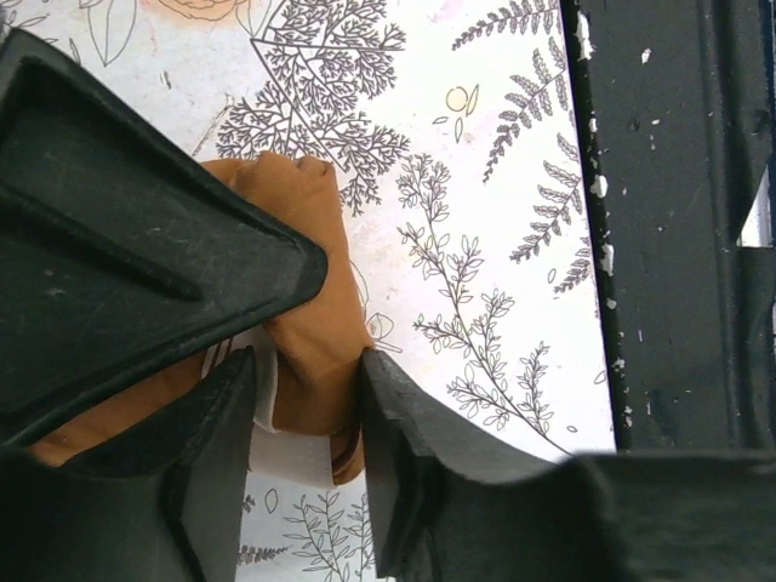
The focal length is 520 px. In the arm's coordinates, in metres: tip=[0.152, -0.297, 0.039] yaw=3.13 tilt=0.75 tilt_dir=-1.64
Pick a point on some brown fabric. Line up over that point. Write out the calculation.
Brown fabric: pixel (320, 334)
Where the gripper would land: (313, 362)
Error right in the image ≈ 0.001 m
Error up in the image ≈ 0.011 m
Image right, in the arm's axes = (cos(yaw), sin(yaw)) = (cos(3.13), sin(3.13)) = (-1.000, 0.012)
Image up, in the arm's axes = (-sin(yaw), cos(yaw)) = (-0.012, -1.000)
Move = error right · image right + error up · image up = 0.001 · (-1.000, 0.012) + 0.011 · (-0.012, -1.000) = (-0.001, -0.011) m
New position = tip + move = (0.152, -0.297) + (-0.001, -0.011) = (0.151, -0.308) m
Distance to move = √((-0.001)² + (-0.011)²) = 0.011 m
Lined up to begin with (within 0.02 m)? 0.011 < 0.02, so yes
